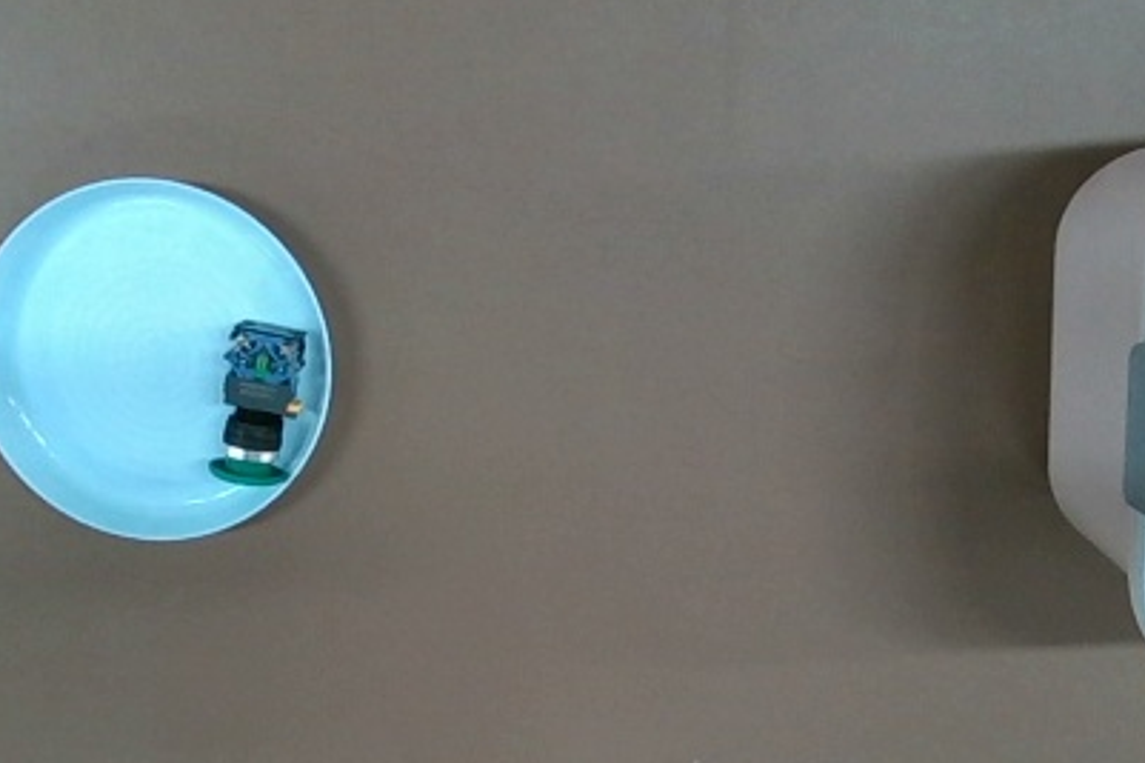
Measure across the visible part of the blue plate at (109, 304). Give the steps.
True size ≈ 18.2 cm
Edge pixels: (149, 181), (149, 538)
Size in pixels = 538 - 181 = 357 px
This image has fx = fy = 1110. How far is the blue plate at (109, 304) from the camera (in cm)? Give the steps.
Depth = focal length × true size / size in pixels = 1110 × 18.2 / 357 = 56.6 cm
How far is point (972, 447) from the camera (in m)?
0.553
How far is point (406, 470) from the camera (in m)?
0.574
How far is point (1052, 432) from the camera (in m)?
0.532
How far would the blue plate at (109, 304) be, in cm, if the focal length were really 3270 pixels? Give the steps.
Depth = focal length × true size / size in pixels = 3270 × 18.2 / 357 = 166.7 cm
